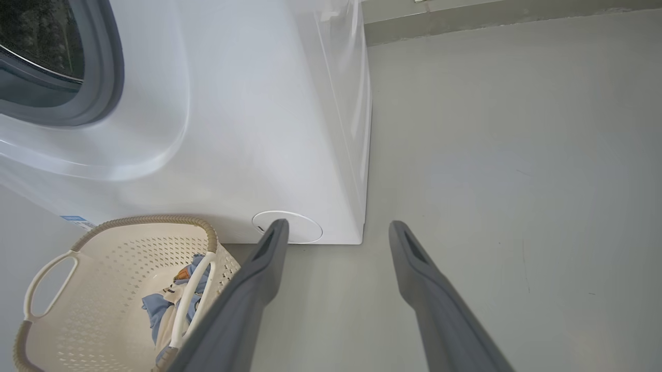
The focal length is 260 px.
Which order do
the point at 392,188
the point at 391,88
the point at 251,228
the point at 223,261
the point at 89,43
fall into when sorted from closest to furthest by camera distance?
1. the point at 89,43
2. the point at 223,261
3. the point at 251,228
4. the point at 392,188
5. the point at 391,88

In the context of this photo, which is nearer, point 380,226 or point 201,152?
point 201,152

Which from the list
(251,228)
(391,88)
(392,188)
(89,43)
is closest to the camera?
(89,43)

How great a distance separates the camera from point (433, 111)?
22.45 inches

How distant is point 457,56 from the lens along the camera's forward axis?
0.672 meters

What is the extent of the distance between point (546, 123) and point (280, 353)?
622mm

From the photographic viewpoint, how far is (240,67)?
0.182 meters

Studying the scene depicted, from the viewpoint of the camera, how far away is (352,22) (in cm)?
34.9

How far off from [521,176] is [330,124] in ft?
1.260

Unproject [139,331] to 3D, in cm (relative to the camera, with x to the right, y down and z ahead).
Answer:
(-34.1, 25.8, 43.5)

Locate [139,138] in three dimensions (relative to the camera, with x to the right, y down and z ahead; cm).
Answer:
(-22.1, -5.7, 28.5)

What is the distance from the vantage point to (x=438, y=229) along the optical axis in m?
0.408

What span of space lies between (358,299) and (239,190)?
0.770 feet

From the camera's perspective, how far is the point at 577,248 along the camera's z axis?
13.38 inches

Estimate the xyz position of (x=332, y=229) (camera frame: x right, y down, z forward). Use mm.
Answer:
(2, 61, 364)

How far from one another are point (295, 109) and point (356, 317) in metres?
0.304

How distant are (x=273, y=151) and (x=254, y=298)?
19.6 centimetres

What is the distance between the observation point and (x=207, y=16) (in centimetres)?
15.6

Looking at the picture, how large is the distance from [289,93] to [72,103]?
0.231m

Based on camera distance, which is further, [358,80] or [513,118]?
[513,118]

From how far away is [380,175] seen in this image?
500mm

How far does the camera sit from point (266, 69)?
181mm

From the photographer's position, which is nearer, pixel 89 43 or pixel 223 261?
pixel 89 43
